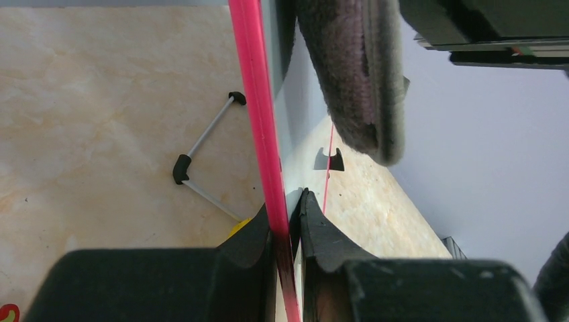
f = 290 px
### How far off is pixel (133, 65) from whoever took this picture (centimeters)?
Somewhere near 25.5 cm.

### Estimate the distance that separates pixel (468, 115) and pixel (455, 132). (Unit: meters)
Estimated: 0.042 m.

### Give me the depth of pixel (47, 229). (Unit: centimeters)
Maybe 15.8 cm.

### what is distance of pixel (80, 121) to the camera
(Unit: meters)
0.199 m, roughly.

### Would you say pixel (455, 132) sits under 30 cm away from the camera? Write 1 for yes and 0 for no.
0

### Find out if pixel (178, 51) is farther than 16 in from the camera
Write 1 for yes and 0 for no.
0

